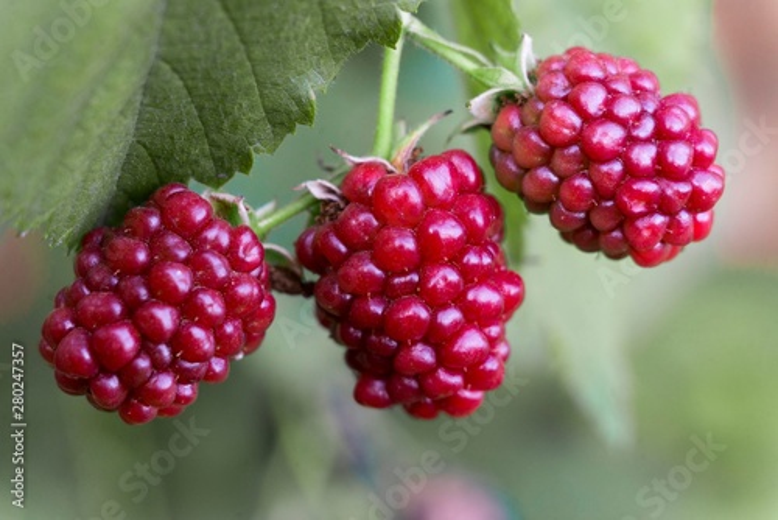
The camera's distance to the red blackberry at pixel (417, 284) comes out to 15 cm.
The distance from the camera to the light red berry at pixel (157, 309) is 14 cm.
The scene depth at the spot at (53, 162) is 13 cm.
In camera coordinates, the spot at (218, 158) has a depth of 14 cm.
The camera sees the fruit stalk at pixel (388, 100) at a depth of 16 cm.
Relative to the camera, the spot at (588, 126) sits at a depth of 15 cm.
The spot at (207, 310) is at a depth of 14 cm.
